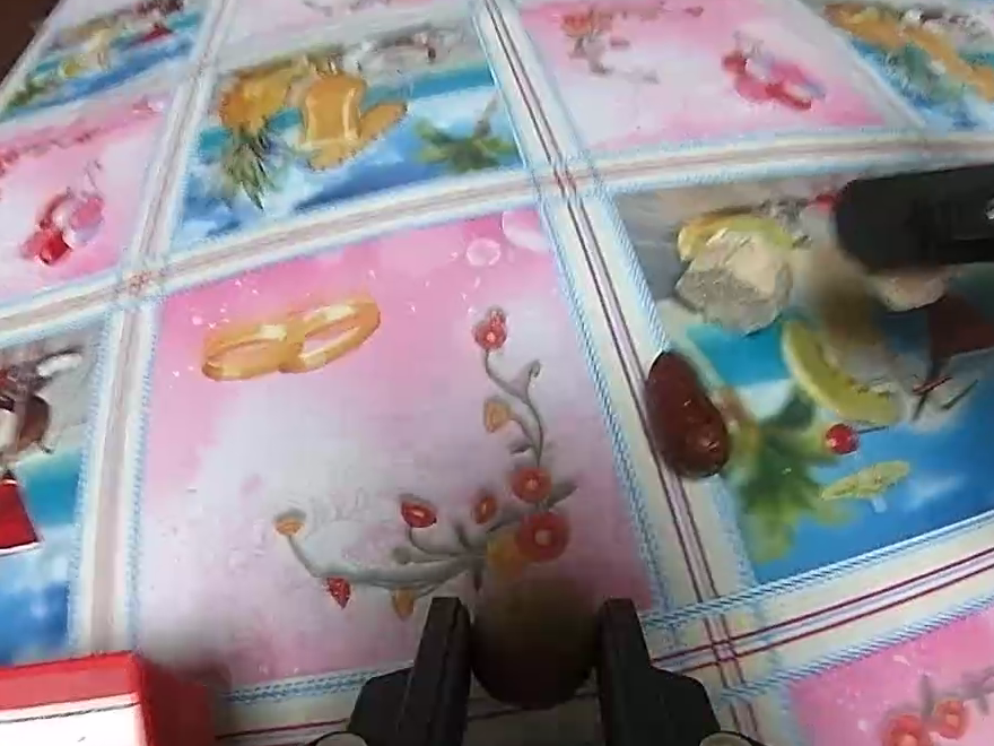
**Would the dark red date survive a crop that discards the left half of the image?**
yes

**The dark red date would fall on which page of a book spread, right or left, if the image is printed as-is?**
right

